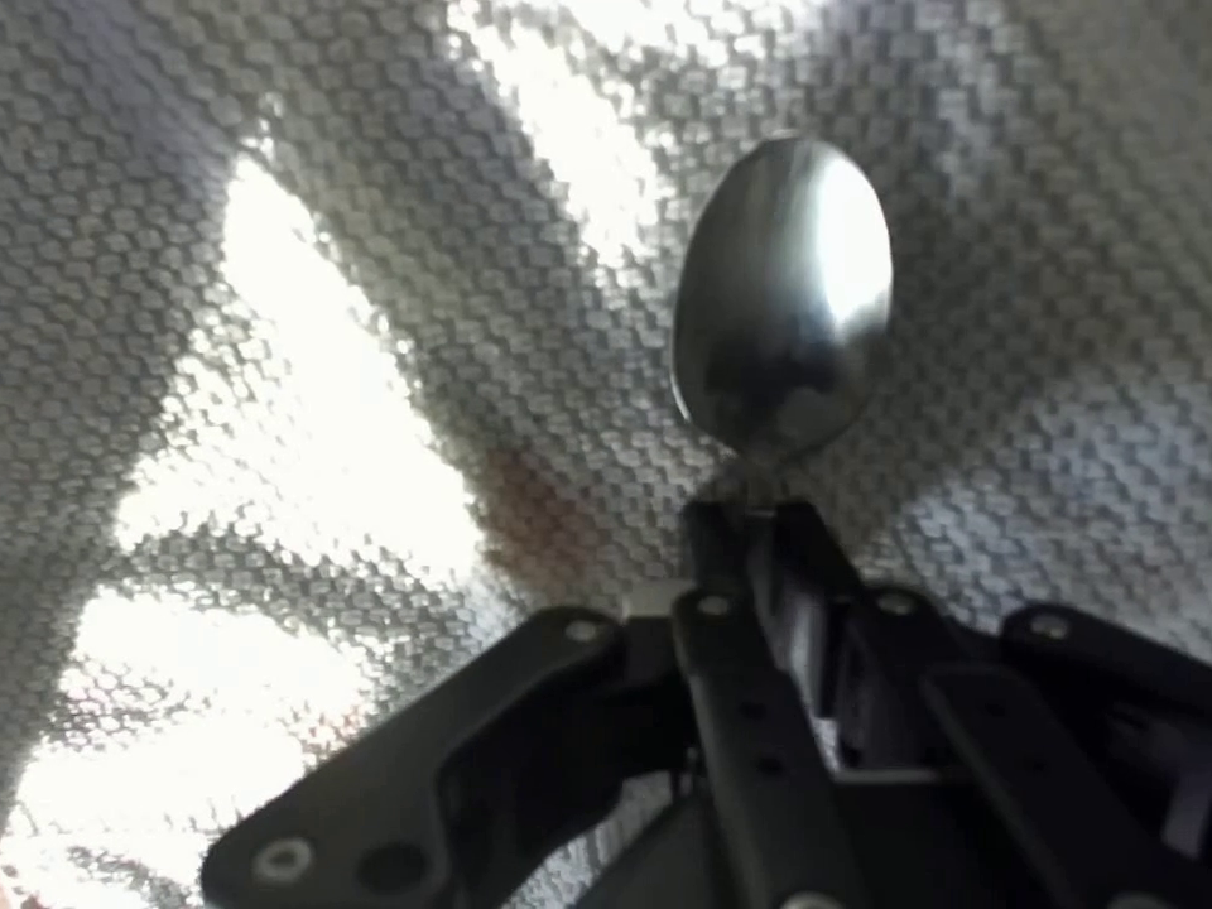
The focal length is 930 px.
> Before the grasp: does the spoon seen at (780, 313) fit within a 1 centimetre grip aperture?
no
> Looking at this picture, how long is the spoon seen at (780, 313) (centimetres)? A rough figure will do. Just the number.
6
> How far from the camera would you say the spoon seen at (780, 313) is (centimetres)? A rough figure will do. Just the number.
15
